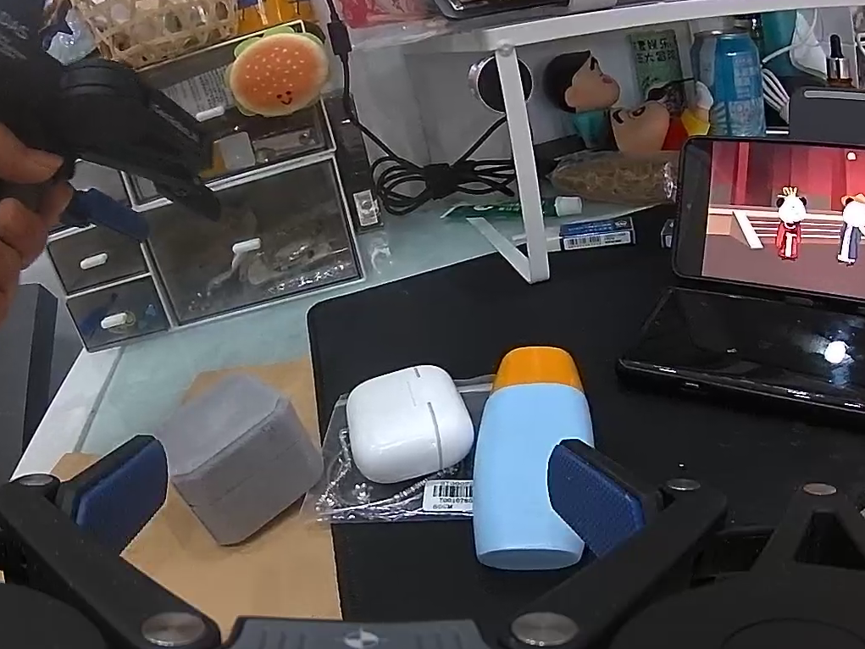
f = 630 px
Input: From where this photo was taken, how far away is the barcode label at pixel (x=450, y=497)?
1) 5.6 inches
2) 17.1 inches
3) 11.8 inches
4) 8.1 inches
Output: 4
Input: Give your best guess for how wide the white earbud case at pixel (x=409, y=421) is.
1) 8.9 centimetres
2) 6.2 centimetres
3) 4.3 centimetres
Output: 3
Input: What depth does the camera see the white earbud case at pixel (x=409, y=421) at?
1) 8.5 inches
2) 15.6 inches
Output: 1
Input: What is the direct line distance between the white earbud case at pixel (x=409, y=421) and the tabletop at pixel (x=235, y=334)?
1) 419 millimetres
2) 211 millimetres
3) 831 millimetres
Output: 2
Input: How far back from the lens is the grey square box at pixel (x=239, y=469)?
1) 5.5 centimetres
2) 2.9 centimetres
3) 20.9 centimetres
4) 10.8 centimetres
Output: 3
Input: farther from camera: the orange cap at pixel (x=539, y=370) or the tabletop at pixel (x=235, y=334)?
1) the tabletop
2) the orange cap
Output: 1
